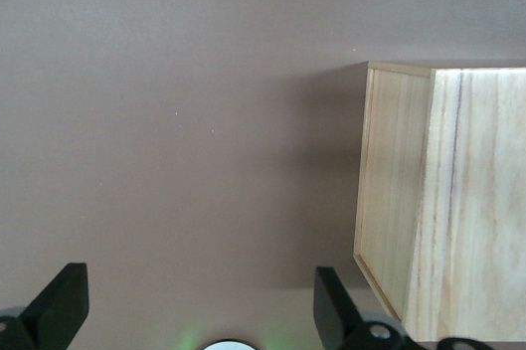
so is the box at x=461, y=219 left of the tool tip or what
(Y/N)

N

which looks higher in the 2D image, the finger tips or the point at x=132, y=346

the finger tips

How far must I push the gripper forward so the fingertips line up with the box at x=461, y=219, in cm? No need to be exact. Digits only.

28

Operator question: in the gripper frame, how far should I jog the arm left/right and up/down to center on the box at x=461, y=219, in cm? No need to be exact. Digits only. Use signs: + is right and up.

(28, -5)

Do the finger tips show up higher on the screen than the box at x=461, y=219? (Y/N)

N

